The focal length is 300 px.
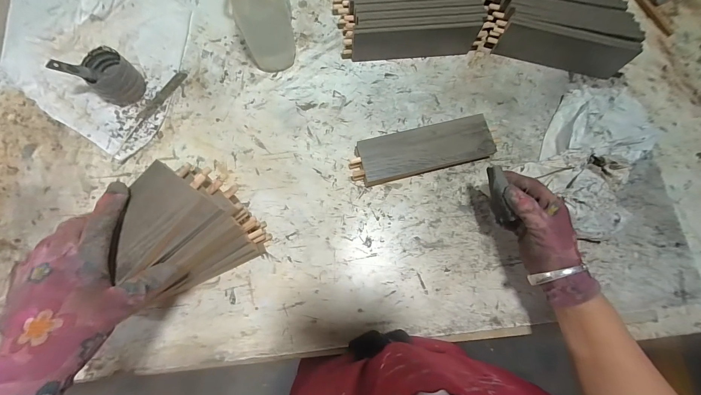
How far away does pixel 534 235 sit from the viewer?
13.36 inches

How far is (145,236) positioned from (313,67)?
37.2 centimetres

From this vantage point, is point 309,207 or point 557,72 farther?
point 557,72

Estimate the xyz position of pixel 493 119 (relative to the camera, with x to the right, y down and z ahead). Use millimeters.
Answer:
(243, -132, 506)

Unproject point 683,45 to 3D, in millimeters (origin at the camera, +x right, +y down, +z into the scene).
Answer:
(660, -301, 590)

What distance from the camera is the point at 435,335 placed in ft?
1.37

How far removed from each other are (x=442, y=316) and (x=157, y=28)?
651 mm

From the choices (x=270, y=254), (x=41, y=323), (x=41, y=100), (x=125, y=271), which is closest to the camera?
(x=41, y=323)

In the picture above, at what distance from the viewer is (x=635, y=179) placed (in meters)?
0.49

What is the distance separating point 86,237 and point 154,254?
0.06m

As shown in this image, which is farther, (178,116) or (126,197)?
(178,116)

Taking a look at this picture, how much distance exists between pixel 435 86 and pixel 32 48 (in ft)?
2.25

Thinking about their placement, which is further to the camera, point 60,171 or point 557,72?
point 557,72

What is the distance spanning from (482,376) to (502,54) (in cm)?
51.3

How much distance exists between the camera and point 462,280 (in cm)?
43.6

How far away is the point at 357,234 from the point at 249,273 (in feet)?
0.55

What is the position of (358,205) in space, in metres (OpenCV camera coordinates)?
(0.012, 0.012, 0.459)

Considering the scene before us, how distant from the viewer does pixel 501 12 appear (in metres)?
0.51

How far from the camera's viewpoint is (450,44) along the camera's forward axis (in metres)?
0.51

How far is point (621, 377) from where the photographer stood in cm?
29.5

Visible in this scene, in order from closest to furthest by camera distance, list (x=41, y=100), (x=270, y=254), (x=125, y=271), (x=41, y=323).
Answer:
1. (x=41, y=323)
2. (x=125, y=271)
3. (x=270, y=254)
4. (x=41, y=100)

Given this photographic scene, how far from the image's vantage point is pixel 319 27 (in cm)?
53.7

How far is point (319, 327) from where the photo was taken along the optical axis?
41.7 centimetres
